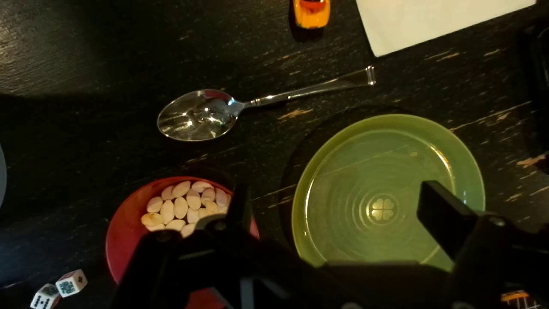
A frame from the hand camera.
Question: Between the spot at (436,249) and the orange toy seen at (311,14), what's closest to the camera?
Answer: orange toy seen at (311,14)

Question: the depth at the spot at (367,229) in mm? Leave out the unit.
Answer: 313

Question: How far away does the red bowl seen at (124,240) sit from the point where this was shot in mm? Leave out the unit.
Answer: 262

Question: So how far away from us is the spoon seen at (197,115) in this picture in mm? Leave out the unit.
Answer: 258

